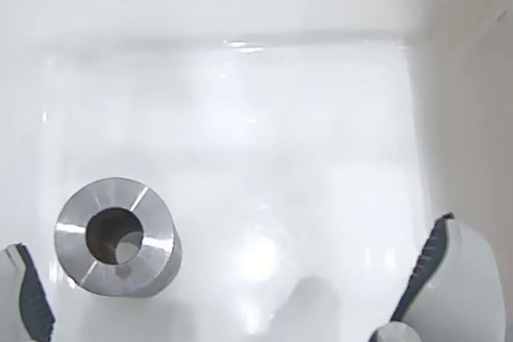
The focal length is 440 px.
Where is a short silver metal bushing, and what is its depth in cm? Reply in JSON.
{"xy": [117, 240], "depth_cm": 14.6}
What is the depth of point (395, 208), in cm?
19.3
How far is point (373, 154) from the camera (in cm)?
19.6
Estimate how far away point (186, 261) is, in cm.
18.9
